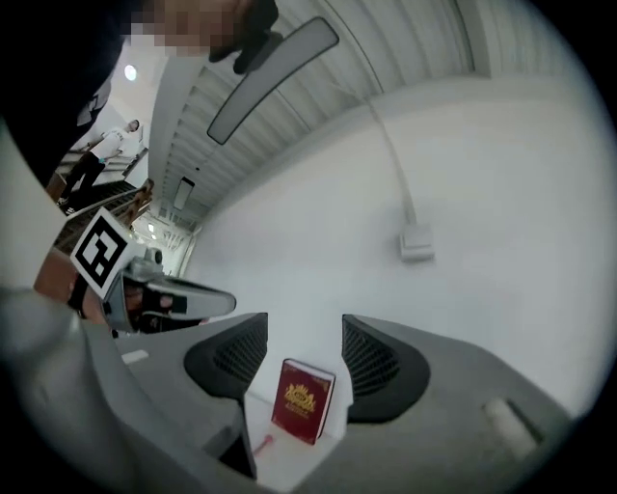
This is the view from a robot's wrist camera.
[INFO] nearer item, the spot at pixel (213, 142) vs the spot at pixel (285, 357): spot at pixel (285, 357)
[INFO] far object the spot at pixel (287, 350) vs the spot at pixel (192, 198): spot at pixel (192, 198)
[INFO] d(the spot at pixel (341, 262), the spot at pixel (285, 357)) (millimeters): 391
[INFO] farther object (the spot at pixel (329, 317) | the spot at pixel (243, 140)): spot at pixel (243, 140)
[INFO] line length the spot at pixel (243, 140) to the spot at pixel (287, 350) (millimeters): 1819
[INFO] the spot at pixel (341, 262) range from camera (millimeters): 463
